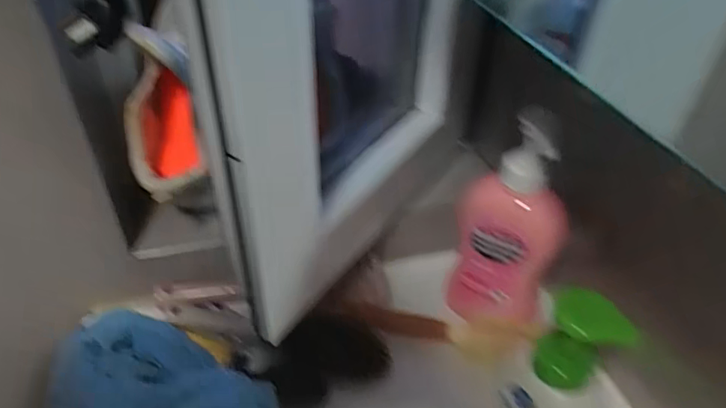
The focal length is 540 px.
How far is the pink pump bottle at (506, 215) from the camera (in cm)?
48.3
